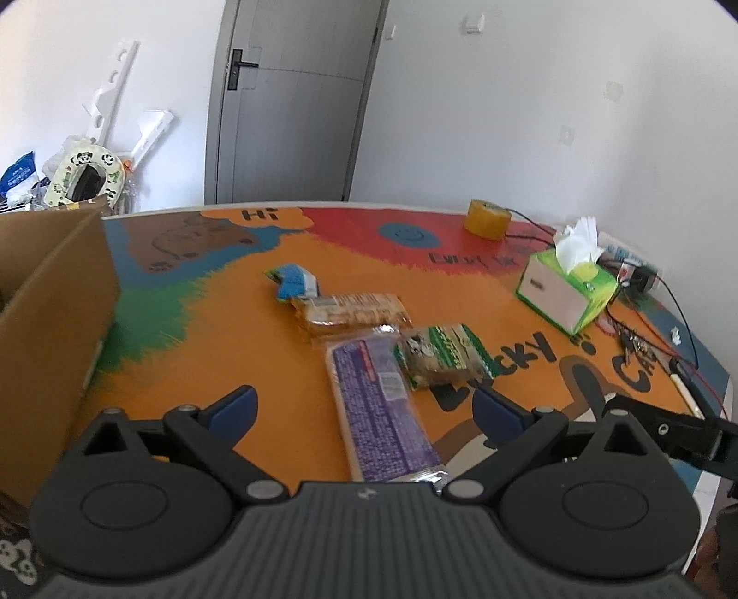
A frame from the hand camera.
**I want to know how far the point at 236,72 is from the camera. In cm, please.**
136.1 cm.

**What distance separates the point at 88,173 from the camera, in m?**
1.089 m.

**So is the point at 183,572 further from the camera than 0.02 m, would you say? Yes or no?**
Yes.

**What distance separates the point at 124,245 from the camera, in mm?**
344 mm.

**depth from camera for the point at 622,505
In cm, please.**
4.4 cm.

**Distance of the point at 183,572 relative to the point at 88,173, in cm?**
175.4 cm.

